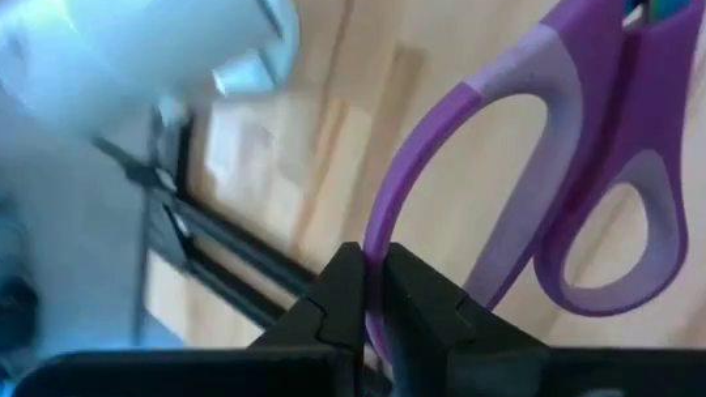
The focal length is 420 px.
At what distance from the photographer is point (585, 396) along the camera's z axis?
37 mm

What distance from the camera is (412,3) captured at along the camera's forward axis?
280 mm

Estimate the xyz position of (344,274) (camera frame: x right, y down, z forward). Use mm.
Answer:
(-2, 15, 85)

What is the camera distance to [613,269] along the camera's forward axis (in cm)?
26.0

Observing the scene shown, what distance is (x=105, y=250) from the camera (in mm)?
2183

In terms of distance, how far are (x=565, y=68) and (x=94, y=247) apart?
260.1 cm

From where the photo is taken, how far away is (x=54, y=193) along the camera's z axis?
7.570ft

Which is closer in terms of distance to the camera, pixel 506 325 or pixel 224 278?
pixel 506 325

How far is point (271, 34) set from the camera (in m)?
0.251

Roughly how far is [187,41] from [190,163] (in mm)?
218

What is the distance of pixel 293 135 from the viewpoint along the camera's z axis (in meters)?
0.352

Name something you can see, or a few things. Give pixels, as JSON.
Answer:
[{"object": "purple-handled scissors", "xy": [539, 173]}]

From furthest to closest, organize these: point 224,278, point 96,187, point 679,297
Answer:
point 96,187
point 224,278
point 679,297

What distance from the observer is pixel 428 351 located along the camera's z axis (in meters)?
0.066

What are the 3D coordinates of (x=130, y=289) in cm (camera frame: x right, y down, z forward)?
(-116.2, 47.3, 215.1)

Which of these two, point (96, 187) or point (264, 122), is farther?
point (96, 187)

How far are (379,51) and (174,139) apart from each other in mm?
234

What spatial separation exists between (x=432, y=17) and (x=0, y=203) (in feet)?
11.201
